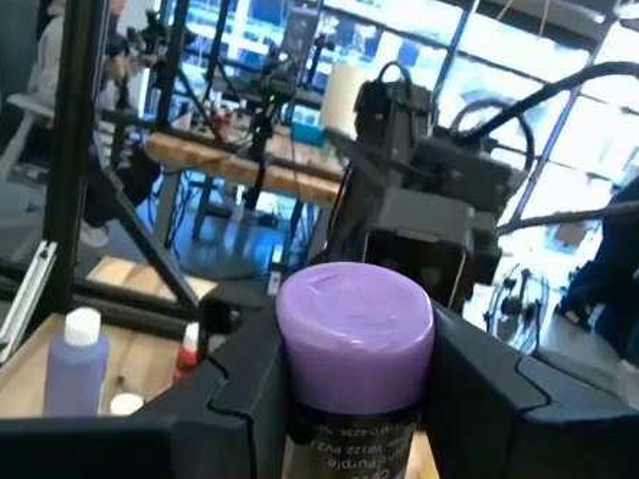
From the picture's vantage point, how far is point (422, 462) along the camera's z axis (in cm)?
58.2

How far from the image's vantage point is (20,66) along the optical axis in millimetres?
2065

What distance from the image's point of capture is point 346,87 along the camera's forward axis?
1.694 metres

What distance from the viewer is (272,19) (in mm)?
3357

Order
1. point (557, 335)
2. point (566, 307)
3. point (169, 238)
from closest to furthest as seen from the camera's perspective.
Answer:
point (169, 238)
point (557, 335)
point (566, 307)

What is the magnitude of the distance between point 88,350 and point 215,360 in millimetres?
380

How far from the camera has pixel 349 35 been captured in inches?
151.58

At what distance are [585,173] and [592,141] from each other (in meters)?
0.289

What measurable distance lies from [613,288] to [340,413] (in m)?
4.013

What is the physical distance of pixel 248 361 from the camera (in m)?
0.073

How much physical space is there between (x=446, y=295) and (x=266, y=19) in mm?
3555

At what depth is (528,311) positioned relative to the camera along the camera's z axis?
2609 mm

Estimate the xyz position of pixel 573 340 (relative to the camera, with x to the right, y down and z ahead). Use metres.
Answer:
(1.763, 0.700, 3.238)

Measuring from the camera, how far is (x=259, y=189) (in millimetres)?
1612

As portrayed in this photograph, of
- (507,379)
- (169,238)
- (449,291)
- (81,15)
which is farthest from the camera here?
(169,238)

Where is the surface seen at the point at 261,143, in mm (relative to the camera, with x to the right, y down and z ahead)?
(-217, -359, 1749)

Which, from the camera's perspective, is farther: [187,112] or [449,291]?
[187,112]

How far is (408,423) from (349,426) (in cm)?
1.3

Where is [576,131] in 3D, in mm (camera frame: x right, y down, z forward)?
(2361, -991, 4297)

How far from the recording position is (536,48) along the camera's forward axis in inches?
162.47

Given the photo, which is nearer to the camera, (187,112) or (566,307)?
(187,112)

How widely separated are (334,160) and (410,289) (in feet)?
6.724

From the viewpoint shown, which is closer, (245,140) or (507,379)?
(507,379)
